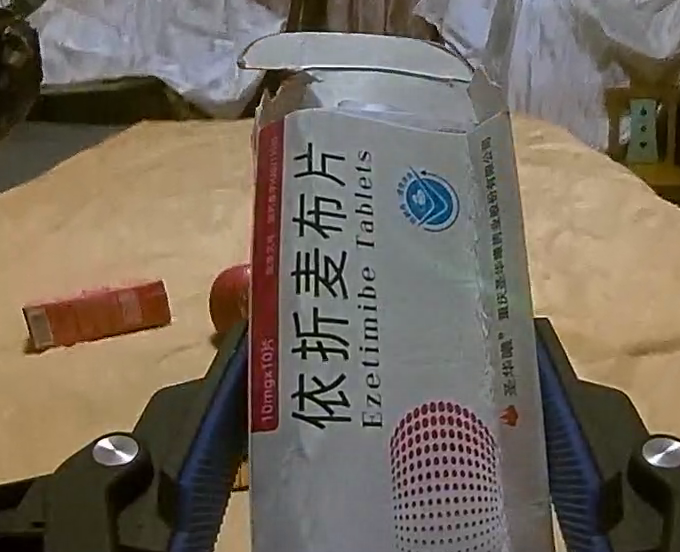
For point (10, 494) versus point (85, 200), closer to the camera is point (10, 494).
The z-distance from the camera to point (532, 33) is 181.2 centimetres.
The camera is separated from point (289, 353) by 10.3 centimetres.
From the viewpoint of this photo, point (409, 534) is 9.5 centimetres away.
